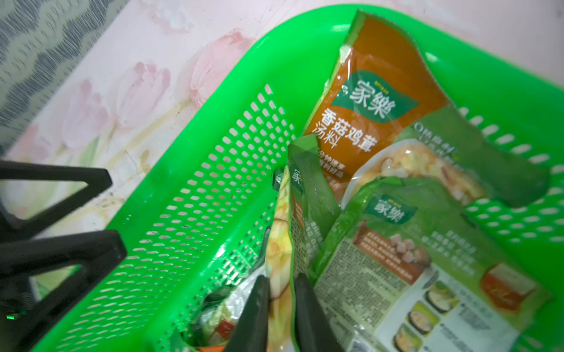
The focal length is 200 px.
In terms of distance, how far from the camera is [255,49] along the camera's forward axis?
0.123 m

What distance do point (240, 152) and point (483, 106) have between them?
0.459ft

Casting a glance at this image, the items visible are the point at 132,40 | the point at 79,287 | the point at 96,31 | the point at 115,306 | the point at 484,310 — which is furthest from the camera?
the point at 96,31

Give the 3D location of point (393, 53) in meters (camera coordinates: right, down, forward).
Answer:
(0.059, -0.057, 0.102)

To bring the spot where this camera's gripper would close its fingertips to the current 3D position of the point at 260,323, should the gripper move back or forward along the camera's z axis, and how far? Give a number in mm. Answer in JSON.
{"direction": "back", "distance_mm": 29}

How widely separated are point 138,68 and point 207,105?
258mm

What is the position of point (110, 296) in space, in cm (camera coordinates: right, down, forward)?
(-12.5, 8.6, 14.5)

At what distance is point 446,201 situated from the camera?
131 mm

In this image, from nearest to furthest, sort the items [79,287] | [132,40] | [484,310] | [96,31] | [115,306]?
[79,287]
[484,310]
[115,306]
[132,40]
[96,31]

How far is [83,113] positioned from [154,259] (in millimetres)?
296

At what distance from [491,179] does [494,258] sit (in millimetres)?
61

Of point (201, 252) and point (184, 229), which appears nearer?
point (184, 229)

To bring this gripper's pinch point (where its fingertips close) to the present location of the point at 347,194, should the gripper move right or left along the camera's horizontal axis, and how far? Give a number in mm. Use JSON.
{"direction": "right", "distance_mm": 54}

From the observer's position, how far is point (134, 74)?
0.291m

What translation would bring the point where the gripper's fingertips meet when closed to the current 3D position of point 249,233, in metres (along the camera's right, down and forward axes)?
(-0.031, 0.007, 0.103)

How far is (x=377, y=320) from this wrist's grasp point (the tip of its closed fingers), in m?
0.088

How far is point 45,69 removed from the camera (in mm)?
347

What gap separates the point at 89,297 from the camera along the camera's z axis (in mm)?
133

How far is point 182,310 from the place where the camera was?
0.665 ft

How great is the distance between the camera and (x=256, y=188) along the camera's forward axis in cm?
19.2

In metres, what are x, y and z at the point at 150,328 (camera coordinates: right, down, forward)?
(-0.133, 0.151, 0.202)

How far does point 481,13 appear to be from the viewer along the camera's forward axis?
0.603ft

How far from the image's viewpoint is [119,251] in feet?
0.305

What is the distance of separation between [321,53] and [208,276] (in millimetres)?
210

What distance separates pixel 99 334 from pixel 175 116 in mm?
215

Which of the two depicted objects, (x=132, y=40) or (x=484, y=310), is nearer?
(x=484, y=310)

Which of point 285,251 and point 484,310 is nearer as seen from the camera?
point 285,251
